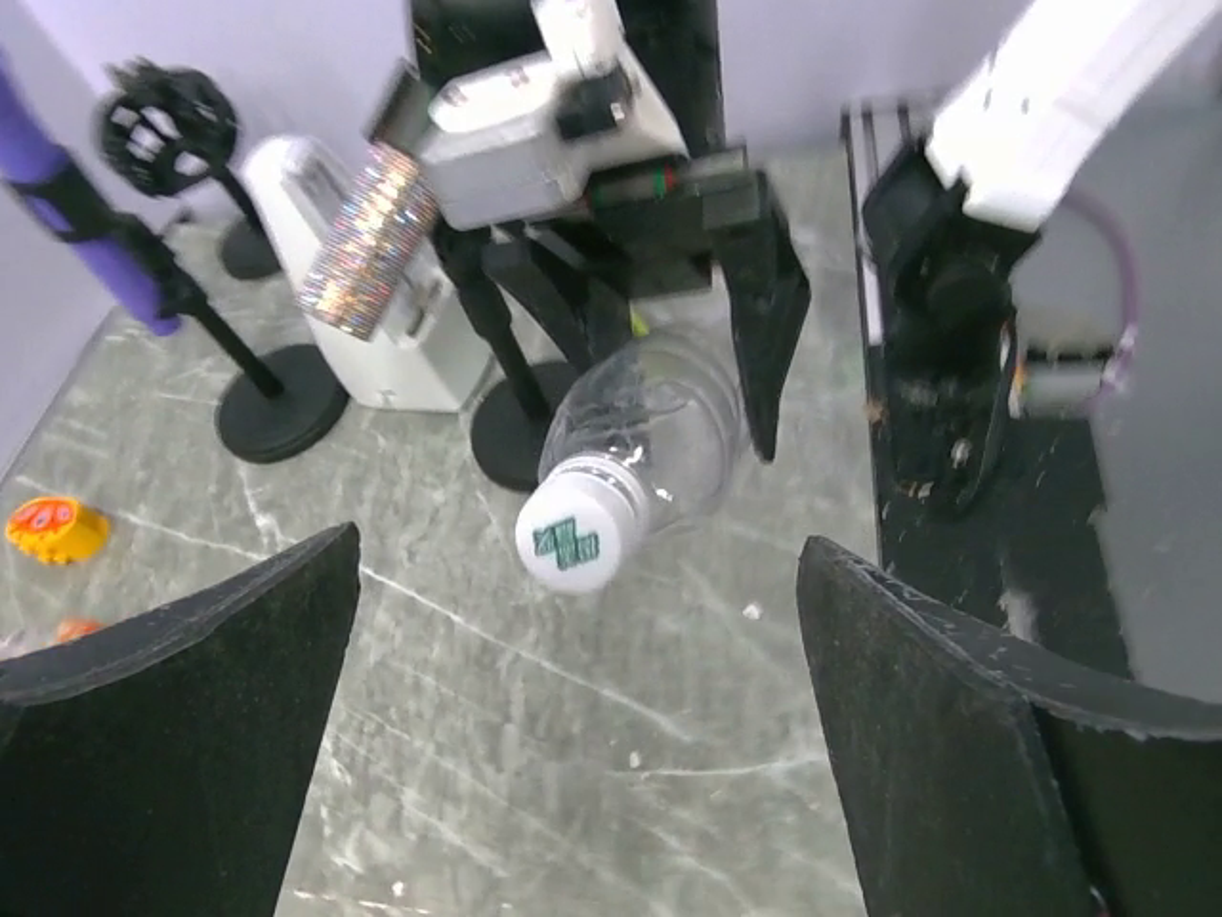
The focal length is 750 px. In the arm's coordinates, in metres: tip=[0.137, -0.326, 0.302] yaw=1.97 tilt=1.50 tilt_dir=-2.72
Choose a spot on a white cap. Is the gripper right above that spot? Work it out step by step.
White cap: at (583, 520)
Where the gripper would land: (729, 817)
Error right in the picture ≈ -0.008 m
Error up in the picture ≈ 0.025 m
Picture right, in the arm's axes = (cos(yaw), sin(yaw)) = (cos(1.97), sin(1.97)) = (-0.389, 0.921)
Picture up, in the arm's axes = (-sin(yaw), cos(yaw)) = (-0.921, -0.389)
Move = error right × picture right + error up × picture up = -0.008 × (-0.389, 0.921) + 0.025 × (-0.921, -0.389) = (-0.020, -0.017) m
New position = tip + move = (0.137, -0.326) + (-0.020, -0.017) = (0.117, -0.343) m
Length of the move = √((-0.020)² + (-0.017)²) = 0.026 m
Lined up (within 0.02 m)? 0.026 ≥ 0.02, so no
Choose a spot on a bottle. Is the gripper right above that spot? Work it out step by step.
Bottle: at (646, 438)
Where the gripper would land: (729, 817)
Error right in the picture ≈ 0.006 m (measured parallel to the ground, though from here the point appears left of the landing spot)
Error up in the picture ≈ 0.056 m
Picture right, in the arm's axes = (cos(yaw), sin(yaw)) = (cos(1.97), sin(1.97)) = (-0.389, 0.921)
Picture up, in the arm's axes = (-sin(yaw), cos(yaw)) = (-0.921, -0.389)
Move = error right × picture right + error up × picture up = 0.006 × (-0.389, 0.921) + 0.056 × (-0.921, -0.389) = (-0.054, -0.016) m
New position = tip + move = (0.137, -0.326) + (-0.054, -0.016) = (0.083, -0.342) m
Length of the move = √((-0.054)² + (-0.016)²) = 0.056 m
Lined up (within 0.02 m)? 0.056 ≥ 0.02, so no
